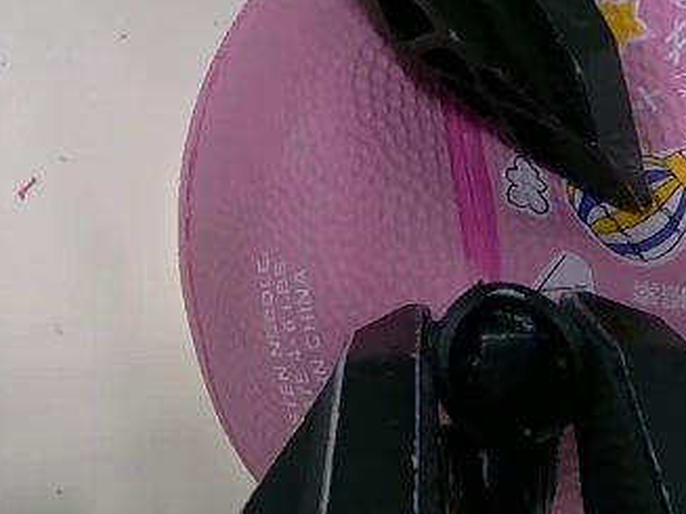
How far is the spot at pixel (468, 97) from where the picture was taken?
~118 millimeters
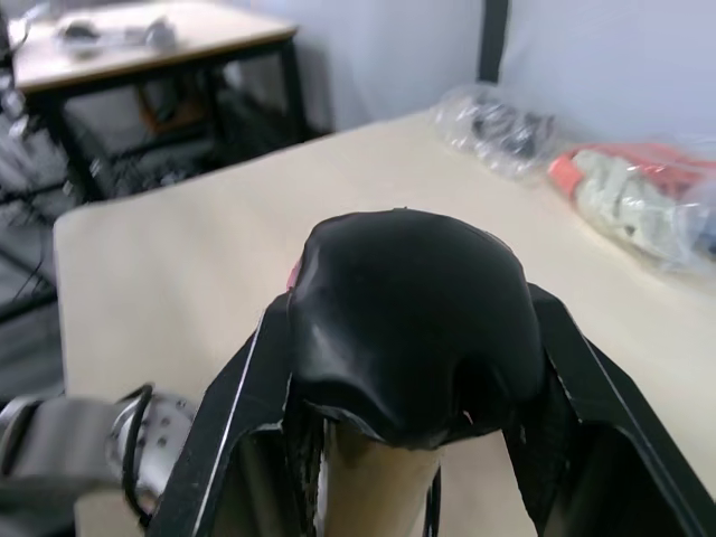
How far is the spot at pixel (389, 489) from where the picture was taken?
~83 millimeters
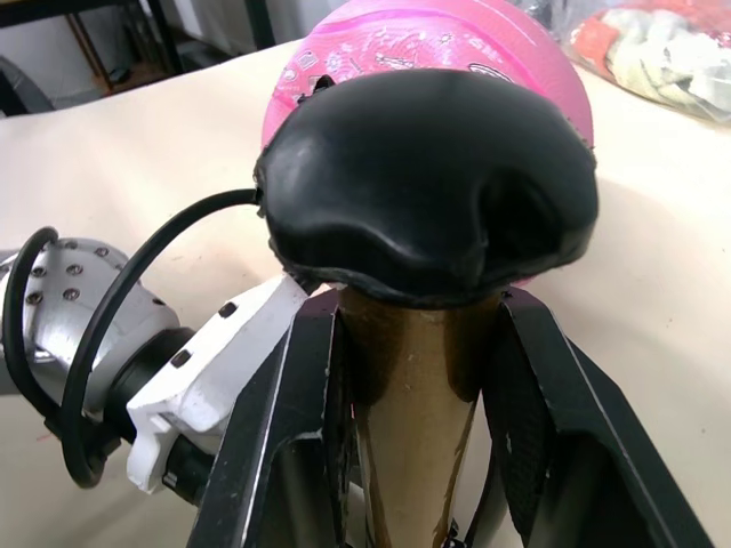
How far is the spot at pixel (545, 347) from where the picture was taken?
~68 millimeters
